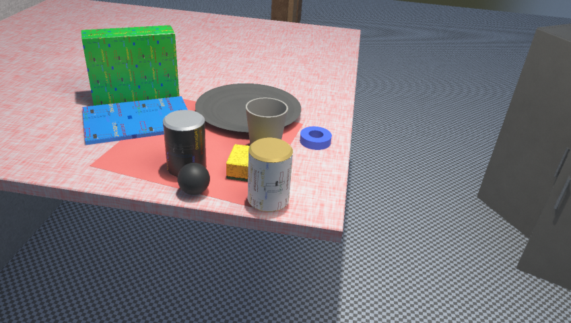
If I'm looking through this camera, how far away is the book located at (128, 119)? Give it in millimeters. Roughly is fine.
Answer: 1042 mm
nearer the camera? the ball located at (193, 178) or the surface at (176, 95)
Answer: the ball located at (193, 178)
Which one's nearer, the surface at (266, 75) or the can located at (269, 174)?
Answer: the can located at (269, 174)
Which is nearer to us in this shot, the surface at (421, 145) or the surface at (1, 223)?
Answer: the surface at (1, 223)
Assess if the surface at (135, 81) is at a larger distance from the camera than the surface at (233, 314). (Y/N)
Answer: N
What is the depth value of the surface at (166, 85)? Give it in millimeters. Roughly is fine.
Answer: 1132 mm
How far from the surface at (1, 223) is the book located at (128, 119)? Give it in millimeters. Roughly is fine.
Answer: 969 mm
